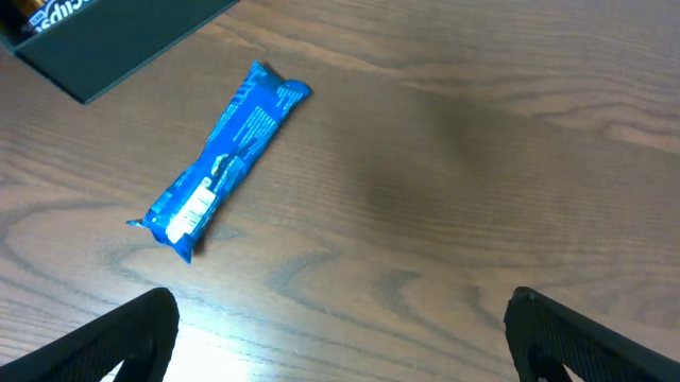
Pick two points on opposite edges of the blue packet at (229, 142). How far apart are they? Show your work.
True size ≈ 16.8 cm
Edges: (158, 242), (278, 76)
Apparent size = √((278 − 158)² + (242 − 76)²) = 205 px
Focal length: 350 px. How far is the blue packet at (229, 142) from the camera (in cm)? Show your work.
Distance = focal length × true size ÷ apparent size = 350 × 16.8 ÷ 205 = 28.7 cm
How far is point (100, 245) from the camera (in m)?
0.290
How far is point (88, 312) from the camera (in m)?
0.278
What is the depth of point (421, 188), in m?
0.326
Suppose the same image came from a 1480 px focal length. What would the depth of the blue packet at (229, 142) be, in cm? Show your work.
Distance = focal length × true size ÷ apparent size = 1480 × 16.8 ÷ 205 = 121.3 cm
